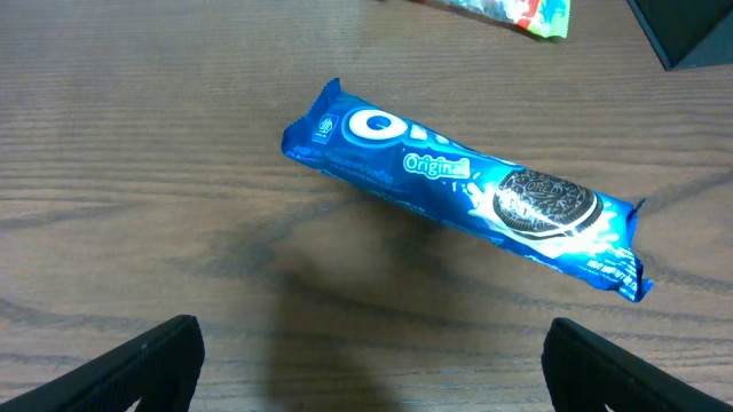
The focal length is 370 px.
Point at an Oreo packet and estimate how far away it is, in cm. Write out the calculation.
Pixel: (564, 224)
Edge pixels: (304, 115), (634, 255)
Apparent span = √((634 − 304)² + (255 − 115)²) = 358 px
Actual span ≈ 17.1 cm
Distance from the camera = focal length × actual span ÷ apparent span = 370 × 17.1 ÷ 358 = 17.7 cm
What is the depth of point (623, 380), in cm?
6.7
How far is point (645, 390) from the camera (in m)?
0.062
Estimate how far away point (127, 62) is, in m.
0.256
